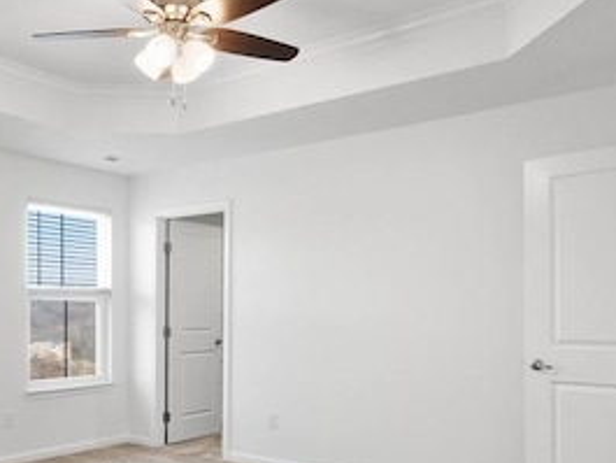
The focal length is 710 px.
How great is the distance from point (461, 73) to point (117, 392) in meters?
4.01

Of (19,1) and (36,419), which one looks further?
(36,419)

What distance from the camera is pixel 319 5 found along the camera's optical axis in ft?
12.7

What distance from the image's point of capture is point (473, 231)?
4.82 meters

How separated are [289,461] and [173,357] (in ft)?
5.30

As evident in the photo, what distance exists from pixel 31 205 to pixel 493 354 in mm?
3716

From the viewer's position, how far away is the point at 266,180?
5729mm

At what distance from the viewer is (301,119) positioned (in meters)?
4.90

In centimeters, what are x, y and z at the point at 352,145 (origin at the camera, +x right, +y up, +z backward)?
(28, 60, -535)

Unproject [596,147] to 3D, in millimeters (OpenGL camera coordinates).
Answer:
(1592, 451, -4455)

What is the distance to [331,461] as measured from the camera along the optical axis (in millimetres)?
5179

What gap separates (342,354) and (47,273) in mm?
2572

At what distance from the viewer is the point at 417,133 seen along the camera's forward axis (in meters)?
5.09

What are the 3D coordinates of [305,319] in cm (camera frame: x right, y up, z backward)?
(-4, -68, -542)

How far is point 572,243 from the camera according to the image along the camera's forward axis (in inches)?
166

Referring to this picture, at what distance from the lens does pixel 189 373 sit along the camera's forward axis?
657cm

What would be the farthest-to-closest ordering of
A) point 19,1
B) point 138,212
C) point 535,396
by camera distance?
point 138,212
point 535,396
point 19,1

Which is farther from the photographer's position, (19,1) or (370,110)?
(370,110)

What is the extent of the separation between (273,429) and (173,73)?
3129 millimetres

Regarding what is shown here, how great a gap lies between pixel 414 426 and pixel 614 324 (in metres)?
1.45

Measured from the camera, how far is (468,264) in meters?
4.81

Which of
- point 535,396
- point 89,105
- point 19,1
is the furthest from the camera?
point 89,105

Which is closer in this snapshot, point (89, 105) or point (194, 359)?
point (89, 105)
